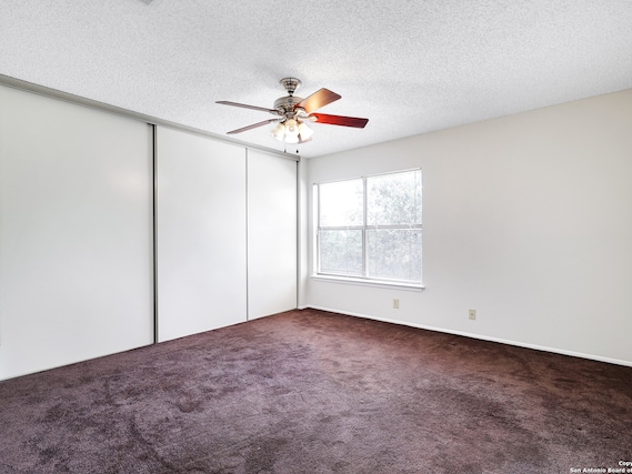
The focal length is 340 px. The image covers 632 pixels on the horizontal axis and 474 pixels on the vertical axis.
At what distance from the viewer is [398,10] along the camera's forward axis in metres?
1.97

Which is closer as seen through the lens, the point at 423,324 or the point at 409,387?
the point at 409,387

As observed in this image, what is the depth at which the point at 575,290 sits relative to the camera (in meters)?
3.32

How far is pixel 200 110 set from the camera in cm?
347

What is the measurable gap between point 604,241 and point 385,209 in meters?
2.36

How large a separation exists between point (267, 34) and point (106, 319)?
120 inches

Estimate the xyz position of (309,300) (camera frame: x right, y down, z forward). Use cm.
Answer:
(-11, 105, 560)

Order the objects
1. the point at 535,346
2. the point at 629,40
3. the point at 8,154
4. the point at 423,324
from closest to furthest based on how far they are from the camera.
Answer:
1. the point at 629,40
2. the point at 8,154
3. the point at 535,346
4. the point at 423,324

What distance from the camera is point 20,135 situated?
9.36ft

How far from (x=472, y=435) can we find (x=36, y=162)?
396 centimetres

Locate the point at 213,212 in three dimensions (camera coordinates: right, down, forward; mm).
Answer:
(-1311, -314, 4312)

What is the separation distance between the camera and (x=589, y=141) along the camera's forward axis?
325cm

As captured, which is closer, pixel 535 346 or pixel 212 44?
pixel 212 44

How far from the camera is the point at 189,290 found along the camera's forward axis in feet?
13.3

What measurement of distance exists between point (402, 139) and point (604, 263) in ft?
8.34

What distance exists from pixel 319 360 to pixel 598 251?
2.81 m

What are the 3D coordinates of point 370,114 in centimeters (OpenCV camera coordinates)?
(58, -131, 363)

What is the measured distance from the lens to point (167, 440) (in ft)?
6.48

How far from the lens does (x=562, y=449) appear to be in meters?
1.89

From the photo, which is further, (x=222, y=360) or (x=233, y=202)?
(x=233, y=202)

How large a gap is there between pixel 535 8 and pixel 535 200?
6.88ft

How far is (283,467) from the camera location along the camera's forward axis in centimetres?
174

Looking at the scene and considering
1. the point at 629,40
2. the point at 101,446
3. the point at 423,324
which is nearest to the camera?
the point at 101,446
